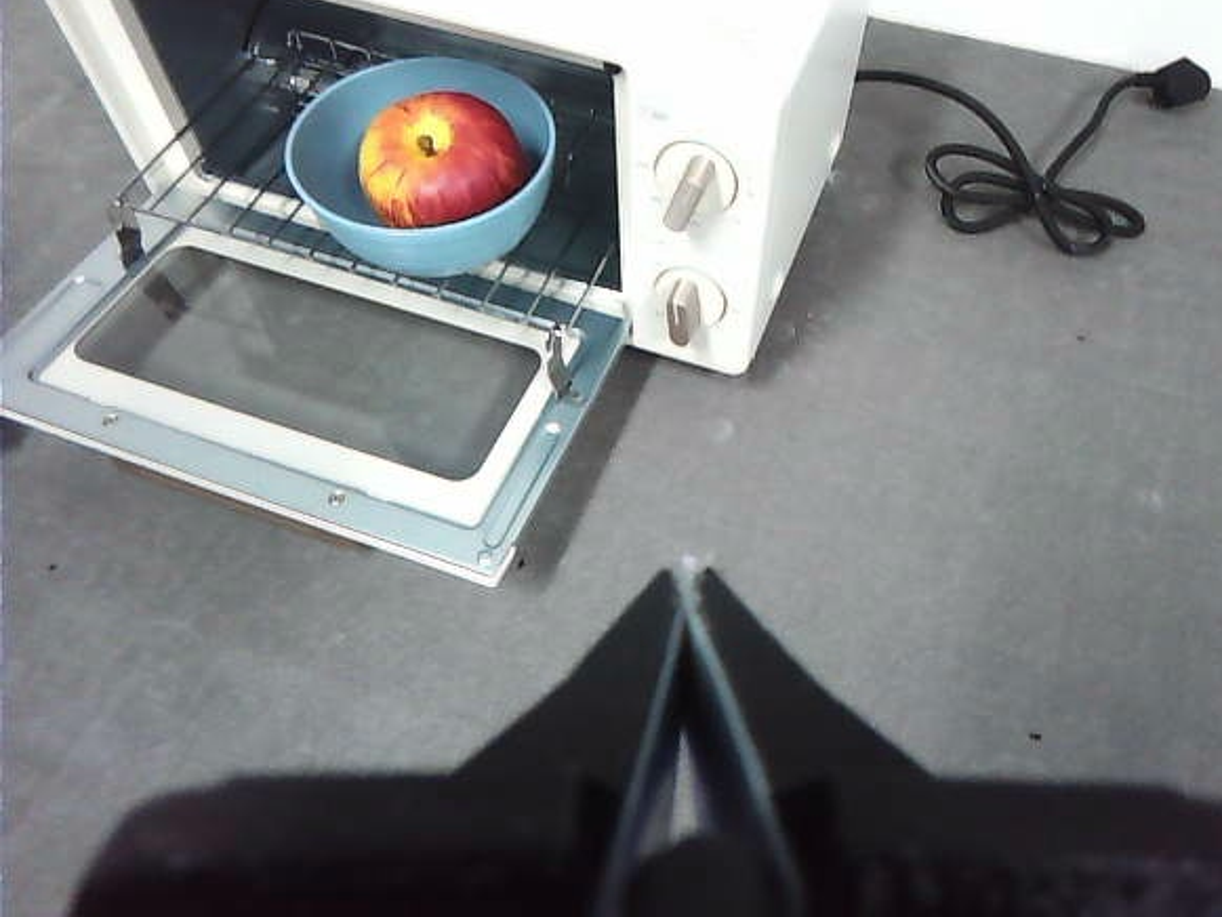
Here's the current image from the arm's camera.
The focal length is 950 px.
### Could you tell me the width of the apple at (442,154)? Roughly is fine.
Close to 7 centimeters.

